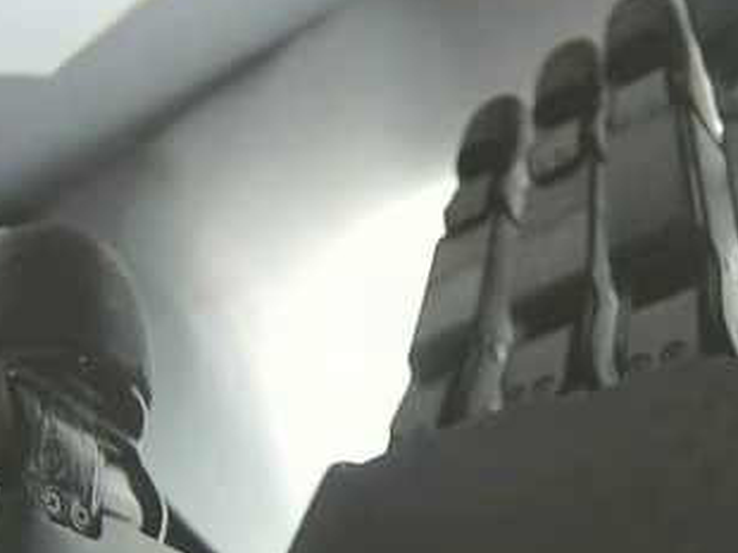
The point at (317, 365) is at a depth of 17.8 in.
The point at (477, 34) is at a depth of 14.7 in.
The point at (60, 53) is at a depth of 11.0 in.
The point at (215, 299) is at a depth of 18.5 in.
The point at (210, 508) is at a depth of 20.2 in.
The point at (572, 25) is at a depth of 13.8 in.
